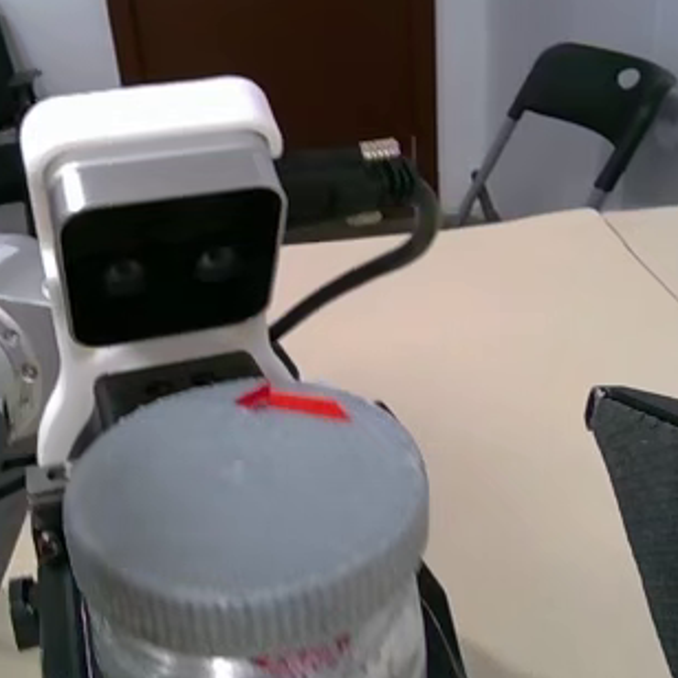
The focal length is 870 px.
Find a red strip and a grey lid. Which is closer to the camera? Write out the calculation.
Red strip: pixel (265, 397), depth ≈ 12.6 cm
Grey lid: pixel (232, 529), depth ≈ 9.9 cm
Comparison: 9.9 < 12.6
Closer to the camera: grey lid
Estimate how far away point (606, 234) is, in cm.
64.3
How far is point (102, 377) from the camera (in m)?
0.18
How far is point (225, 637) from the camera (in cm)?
9.3
